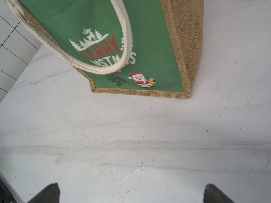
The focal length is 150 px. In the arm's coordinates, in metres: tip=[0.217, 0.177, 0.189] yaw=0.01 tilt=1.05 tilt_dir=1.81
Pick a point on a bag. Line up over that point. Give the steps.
Bag: pixel (85, 10)
Where the gripper would land: (172, 198)
Error right in the picture ≈ -0.056 m
Error up in the picture ≈ 0.195 m
Picture right, in the arm's axes = (cos(yaw), sin(yaw)) = (cos(0.01), sin(0.01)) = (1.000, 0.010)
Picture up, in the arm's axes = (-sin(yaw), cos(yaw)) = (-0.010, 1.000)
Move = error right * picture right + error up * picture up = -0.056 * (1.000, 0.010) + 0.195 * (-0.010, 1.000) = (-0.058, 0.194) m
Goal = tip + move = (0.217, 0.177) + (-0.058, 0.194) = (0.159, 0.371) m
Distance to move = sqrt((-0.058)^2 + 0.194^2) = 0.202 m
Already lined up (within 0.02 m)? 0.202 >= 0.02, so no
